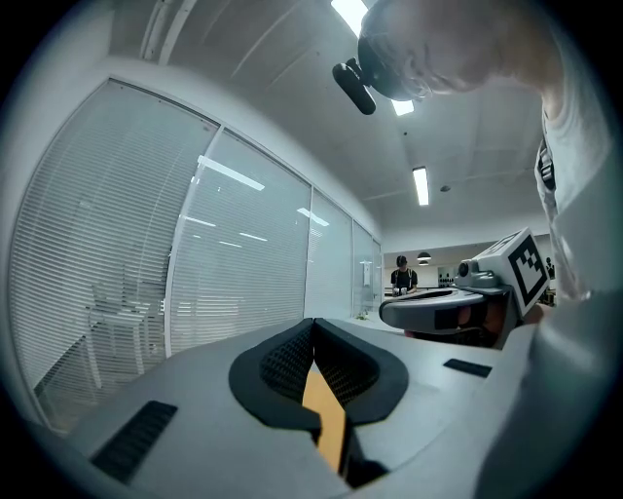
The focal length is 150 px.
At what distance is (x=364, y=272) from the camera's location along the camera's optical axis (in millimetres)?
2949

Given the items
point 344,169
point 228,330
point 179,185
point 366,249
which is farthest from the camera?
point 366,249

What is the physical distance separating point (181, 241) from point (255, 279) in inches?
22.82

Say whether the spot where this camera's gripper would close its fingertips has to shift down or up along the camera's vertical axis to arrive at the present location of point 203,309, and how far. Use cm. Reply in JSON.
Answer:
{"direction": "down", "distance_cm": 33.2}

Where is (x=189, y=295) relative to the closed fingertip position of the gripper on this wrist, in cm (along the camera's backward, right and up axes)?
(-59.3, -73.4, -23.3)

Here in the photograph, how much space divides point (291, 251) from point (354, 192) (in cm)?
225.4

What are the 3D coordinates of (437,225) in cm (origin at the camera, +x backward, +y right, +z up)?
(-368.5, 387.3, 67.8)

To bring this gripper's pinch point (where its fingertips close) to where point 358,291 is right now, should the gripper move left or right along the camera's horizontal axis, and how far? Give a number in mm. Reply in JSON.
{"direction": "right", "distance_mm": 883}

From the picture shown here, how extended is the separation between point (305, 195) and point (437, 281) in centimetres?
1010.6

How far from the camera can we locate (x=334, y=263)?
201.8 cm

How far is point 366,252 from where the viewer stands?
3.139m

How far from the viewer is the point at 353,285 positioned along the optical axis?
2.484 metres

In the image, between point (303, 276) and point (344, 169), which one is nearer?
point (303, 276)

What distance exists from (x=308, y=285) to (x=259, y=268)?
62.1cm

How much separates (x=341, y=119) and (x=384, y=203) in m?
2.853

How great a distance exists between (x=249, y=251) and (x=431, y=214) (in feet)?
16.814

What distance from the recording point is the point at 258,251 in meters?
1.129

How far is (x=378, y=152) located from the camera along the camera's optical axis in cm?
247.7

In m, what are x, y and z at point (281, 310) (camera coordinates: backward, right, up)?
(-1.237, -0.265, -0.560)

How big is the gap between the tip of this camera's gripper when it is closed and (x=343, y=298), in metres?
2.213

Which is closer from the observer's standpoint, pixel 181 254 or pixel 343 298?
pixel 181 254

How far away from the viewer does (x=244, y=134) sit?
103.7 centimetres

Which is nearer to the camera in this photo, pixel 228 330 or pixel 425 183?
pixel 228 330

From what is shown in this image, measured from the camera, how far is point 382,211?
451.2cm

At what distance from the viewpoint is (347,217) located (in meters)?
2.501

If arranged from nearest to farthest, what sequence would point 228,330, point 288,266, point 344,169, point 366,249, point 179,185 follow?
point 179,185 → point 228,330 → point 288,266 → point 344,169 → point 366,249

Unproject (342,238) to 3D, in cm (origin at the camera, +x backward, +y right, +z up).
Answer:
(-227.0, 48.0, 14.7)
